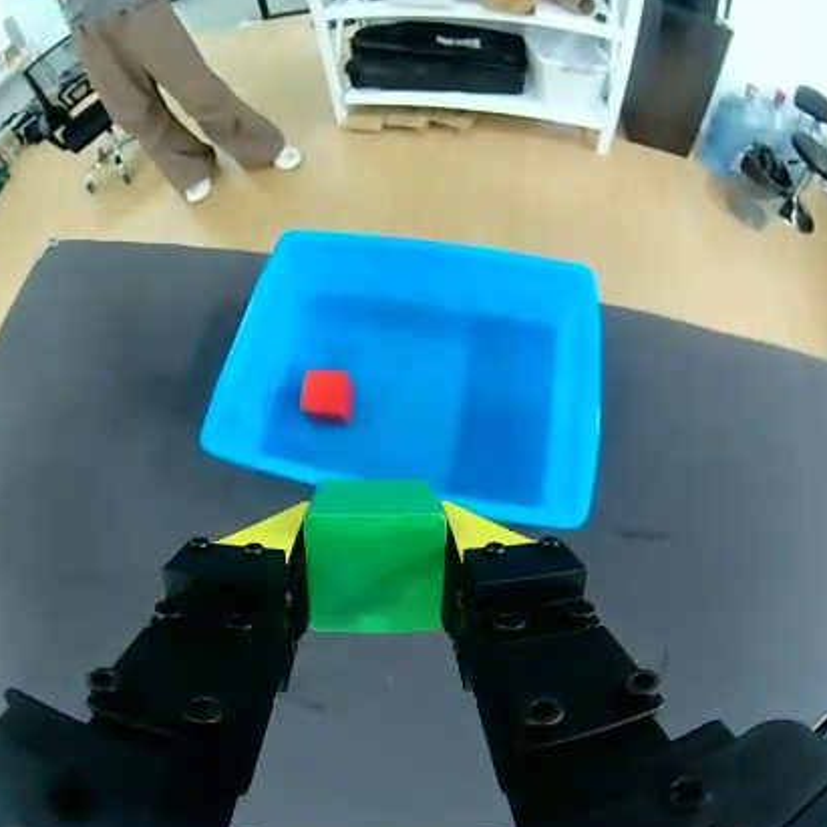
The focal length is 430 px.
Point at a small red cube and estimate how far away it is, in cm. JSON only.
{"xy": [324, 391], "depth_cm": 28.2}
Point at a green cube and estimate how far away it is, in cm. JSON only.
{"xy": [375, 532], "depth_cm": 9.5}
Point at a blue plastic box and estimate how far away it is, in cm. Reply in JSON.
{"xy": [467, 345], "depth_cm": 31.9}
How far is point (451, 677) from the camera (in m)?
0.219
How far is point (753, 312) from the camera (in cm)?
105.5
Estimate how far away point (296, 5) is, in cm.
227.1
